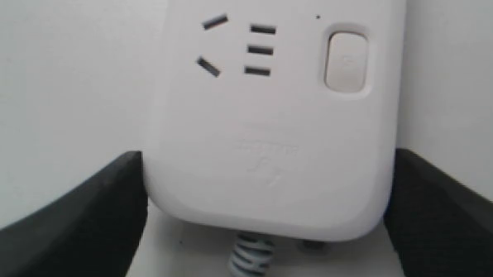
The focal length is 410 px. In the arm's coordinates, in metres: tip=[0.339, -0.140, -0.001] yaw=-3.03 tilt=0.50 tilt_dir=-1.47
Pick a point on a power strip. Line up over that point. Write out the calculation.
Power strip: pixel (273, 139)
Spot straight below the gripper: (268, 195)
Offset right in the picture ~ 0.001 m
Offset up in the picture ~ 0.016 m
Picture right, in the arm's axes = (cos(yaw), sin(yaw)) = (cos(-3.03), sin(-3.03)) = (-0.994, -0.111)
Picture up, in the arm's axes = (-sin(yaw), cos(yaw)) = (0.111, -0.994)
Move = offset right * picture right + offset up * picture up = 0.001 * (-0.994, -0.111) + 0.016 * (0.111, -0.994) = (0.001, -0.016) m
Target = tip + move = (0.339, -0.140) + (0.001, -0.016) = (0.340, -0.156) m
Distance to move = sqrt(0.001**2 + (-0.016)**2) = 0.016 m
Lined up before the move (within 0.02 m)? 0.016 < 0.02, so yes
